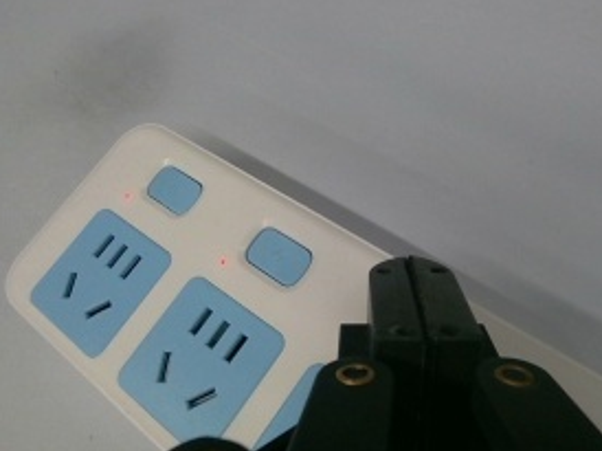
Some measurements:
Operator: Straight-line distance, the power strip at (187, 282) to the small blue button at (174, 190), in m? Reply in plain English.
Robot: Going straight from the power strip at (187, 282) to the small blue button at (174, 190) covers 0.030 m.
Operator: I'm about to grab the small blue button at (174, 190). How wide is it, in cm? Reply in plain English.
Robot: For the small blue button at (174, 190), the width is 1.1 cm.
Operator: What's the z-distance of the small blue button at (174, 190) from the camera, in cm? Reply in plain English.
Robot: The small blue button at (174, 190) appears at a camera distance of 13.9 cm.
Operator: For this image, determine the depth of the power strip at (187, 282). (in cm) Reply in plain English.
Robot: From the viewpoint of this photo, the power strip at (187, 282) is 12.7 cm away.
